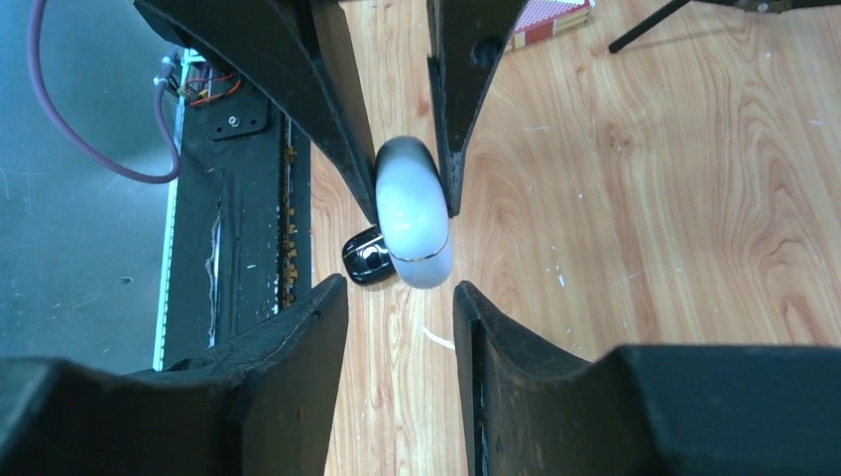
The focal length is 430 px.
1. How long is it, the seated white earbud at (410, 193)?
Looks like 53 mm.
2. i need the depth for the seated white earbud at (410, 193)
Roughly 135 mm from the viewpoint.
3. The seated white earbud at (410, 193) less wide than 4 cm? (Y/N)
Y
